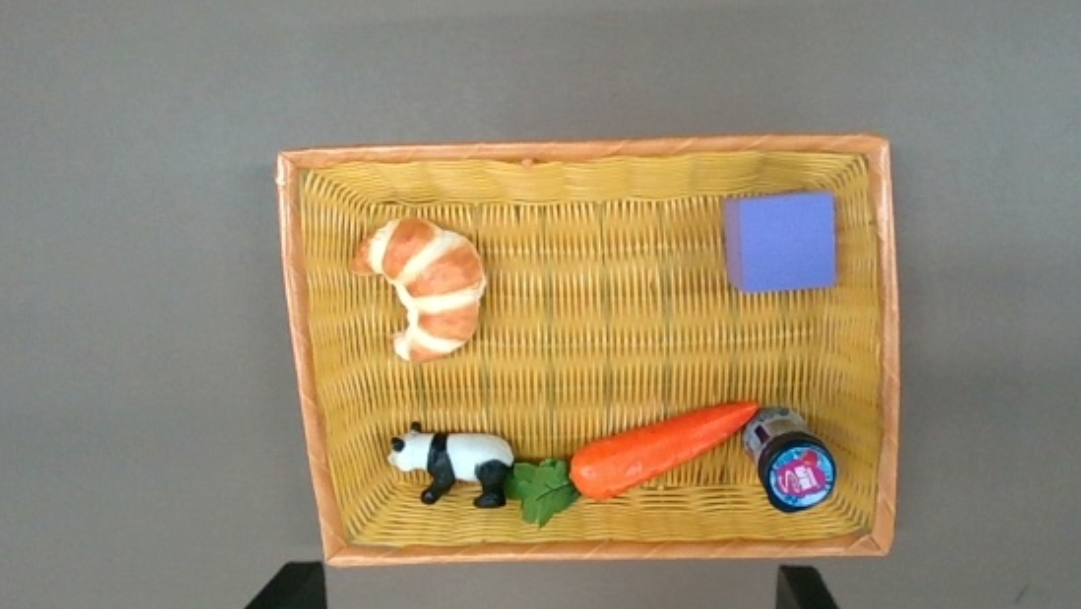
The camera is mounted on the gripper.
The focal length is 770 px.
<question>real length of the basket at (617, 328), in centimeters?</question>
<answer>39.5</answer>
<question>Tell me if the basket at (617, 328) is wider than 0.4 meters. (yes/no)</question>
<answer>No.</answer>
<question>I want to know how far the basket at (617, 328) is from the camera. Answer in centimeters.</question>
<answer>56.3</answer>
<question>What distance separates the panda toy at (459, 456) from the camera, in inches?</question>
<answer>21.5</answer>
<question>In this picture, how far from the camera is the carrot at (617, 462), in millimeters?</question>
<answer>542</answer>
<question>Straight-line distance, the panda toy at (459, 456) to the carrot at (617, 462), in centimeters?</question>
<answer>11.3</answer>
